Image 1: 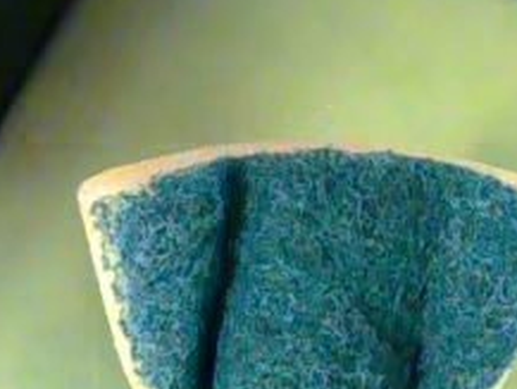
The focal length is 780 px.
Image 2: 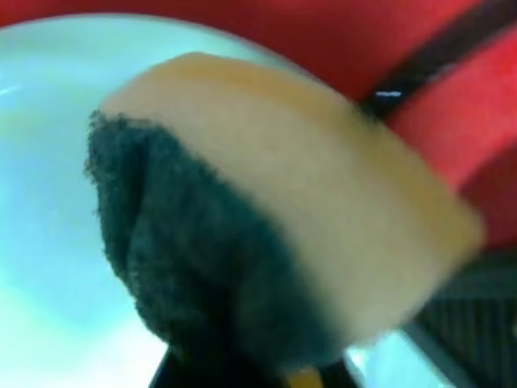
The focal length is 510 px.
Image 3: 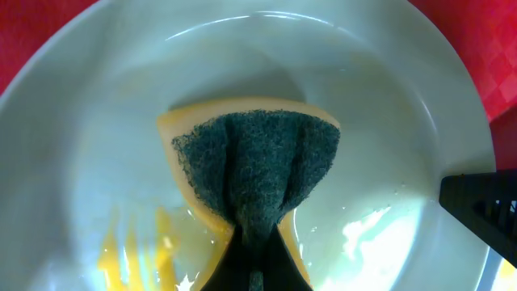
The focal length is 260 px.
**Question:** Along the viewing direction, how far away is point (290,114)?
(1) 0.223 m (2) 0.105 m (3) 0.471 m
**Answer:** 2

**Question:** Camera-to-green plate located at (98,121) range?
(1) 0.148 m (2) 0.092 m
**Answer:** 2

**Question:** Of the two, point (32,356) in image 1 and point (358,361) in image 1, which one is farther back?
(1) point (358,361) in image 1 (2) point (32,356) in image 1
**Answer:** 2

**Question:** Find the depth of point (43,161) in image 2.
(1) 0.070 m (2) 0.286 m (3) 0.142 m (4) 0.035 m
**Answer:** 3

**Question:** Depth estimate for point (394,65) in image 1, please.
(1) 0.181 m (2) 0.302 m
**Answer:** 1

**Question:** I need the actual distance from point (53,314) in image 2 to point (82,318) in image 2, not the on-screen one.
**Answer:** 0.008 m

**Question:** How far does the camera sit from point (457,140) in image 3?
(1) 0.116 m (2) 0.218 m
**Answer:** 1

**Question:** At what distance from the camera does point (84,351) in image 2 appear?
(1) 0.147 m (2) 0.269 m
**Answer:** 1

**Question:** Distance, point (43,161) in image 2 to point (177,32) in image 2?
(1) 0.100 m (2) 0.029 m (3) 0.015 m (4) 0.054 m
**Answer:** 4

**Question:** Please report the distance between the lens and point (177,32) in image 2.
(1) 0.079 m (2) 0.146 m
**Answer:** 2

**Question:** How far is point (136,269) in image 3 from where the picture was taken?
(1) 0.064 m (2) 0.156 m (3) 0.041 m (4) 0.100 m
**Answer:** 4

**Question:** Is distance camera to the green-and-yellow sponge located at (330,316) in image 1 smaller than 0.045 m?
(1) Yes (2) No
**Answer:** 2

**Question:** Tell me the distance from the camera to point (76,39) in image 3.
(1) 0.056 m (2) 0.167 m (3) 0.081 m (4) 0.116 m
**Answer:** 3

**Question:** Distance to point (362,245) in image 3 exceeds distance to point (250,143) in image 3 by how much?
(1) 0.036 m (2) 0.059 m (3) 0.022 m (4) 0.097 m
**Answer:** 3

